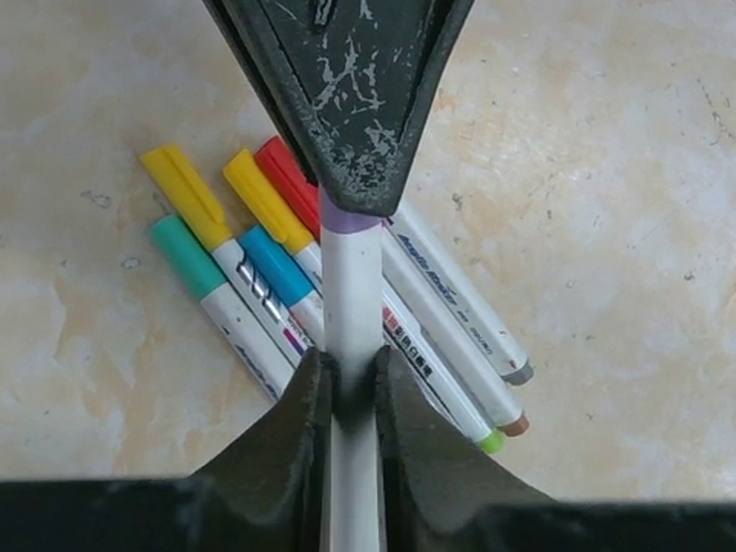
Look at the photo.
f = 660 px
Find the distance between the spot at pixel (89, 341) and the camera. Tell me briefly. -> Approximately 0.23 metres.
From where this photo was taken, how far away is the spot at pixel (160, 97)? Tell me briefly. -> Around 0.24 metres.
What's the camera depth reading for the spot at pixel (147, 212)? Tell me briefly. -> Estimated at 0.24 metres.
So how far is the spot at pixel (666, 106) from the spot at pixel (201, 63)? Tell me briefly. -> That's roughly 0.18 metres.
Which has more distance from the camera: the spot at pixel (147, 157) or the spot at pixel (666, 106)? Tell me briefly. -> The more distant is the spot at pixel (666, 106).
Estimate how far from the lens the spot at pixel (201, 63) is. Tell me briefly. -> It's about 0.24 metres away.
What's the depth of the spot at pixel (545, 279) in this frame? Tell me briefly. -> I'd estimate 0.26 metres.
